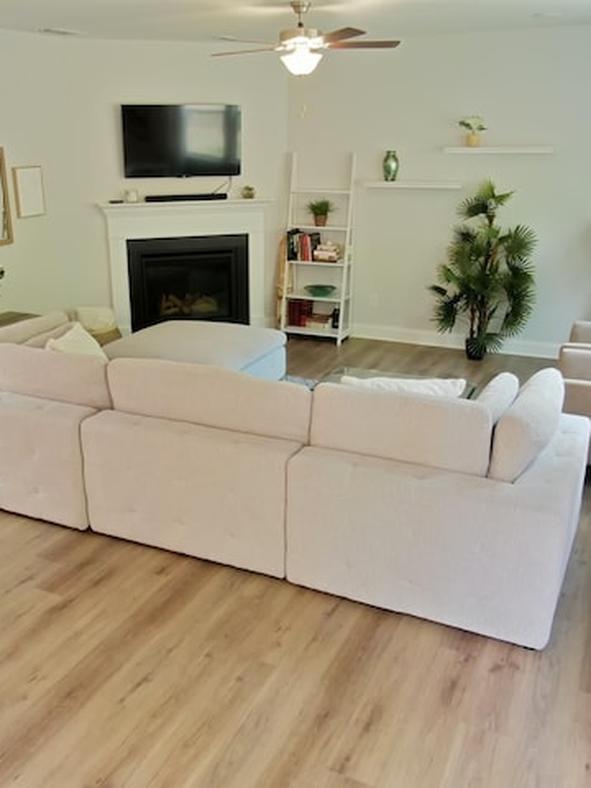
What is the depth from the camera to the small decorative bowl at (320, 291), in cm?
689.1
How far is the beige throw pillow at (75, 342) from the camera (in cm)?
381.1
